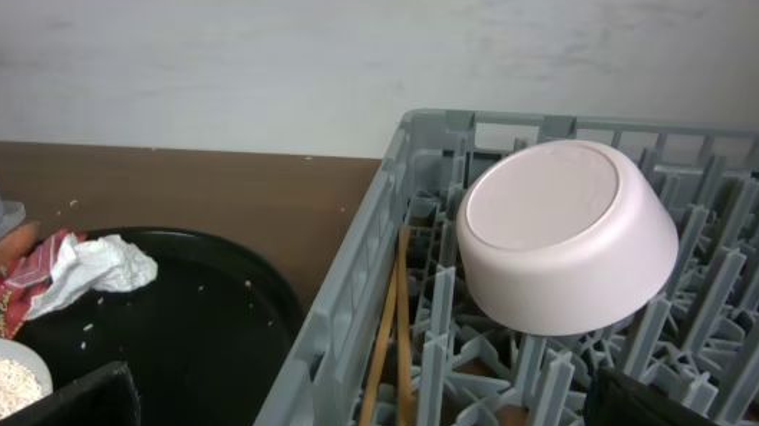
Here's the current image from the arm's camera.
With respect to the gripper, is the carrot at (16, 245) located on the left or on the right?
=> Left for the carrot at (16, 245).
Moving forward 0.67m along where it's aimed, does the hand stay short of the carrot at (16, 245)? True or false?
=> false
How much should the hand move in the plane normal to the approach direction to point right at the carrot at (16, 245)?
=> Move the gripper 0.297m left and 0.118m down.
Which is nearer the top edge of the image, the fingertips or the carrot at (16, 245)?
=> The carrot at (16, 245) is closer to the top edge than the fingertips.
